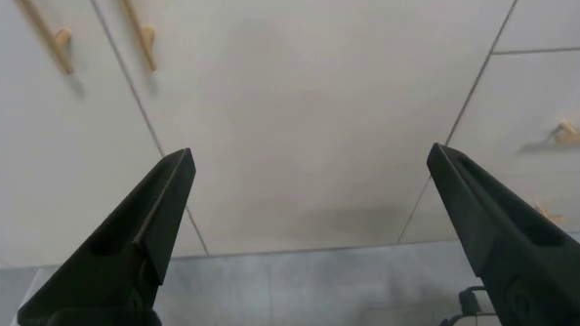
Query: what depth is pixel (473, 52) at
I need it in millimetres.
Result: 366 millimetres
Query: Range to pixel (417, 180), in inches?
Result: 21.6 inches
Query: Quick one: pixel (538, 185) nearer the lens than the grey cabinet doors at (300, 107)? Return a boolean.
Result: false
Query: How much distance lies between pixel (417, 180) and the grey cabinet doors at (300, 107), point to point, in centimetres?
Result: 26.7 centimetres
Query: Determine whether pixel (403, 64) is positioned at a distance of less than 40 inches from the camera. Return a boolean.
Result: true
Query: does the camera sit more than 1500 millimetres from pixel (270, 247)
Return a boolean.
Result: false
